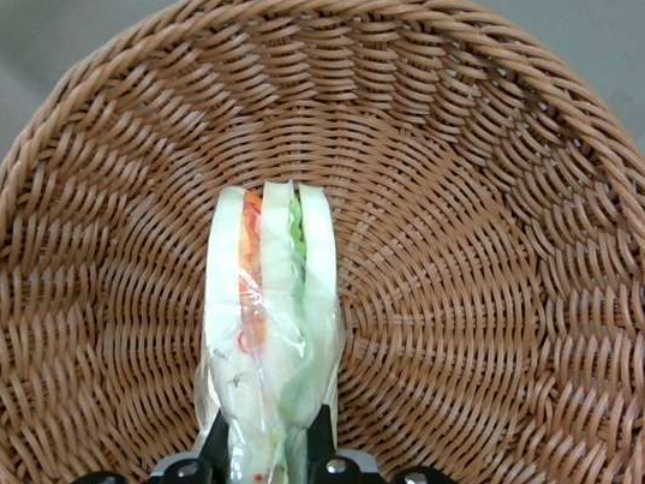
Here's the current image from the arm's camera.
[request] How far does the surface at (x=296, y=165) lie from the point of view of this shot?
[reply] It's roughly 8.8 in from the lens.
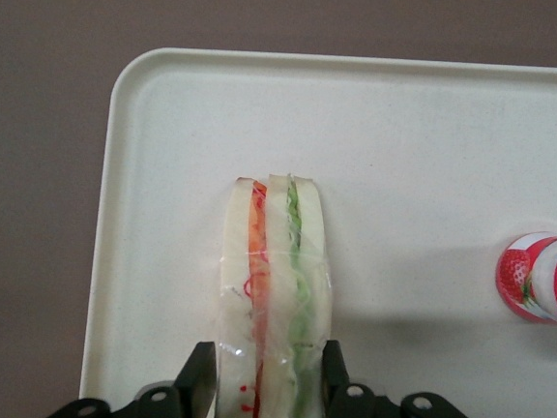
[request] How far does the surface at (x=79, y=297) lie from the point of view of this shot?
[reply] It's roughly 9.0 in from the lens.
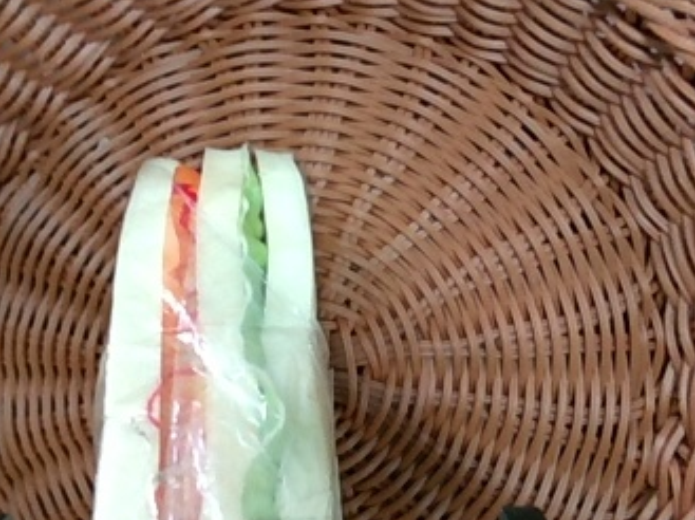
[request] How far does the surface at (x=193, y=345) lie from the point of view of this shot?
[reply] It's roughly 7.6 in from the lens.
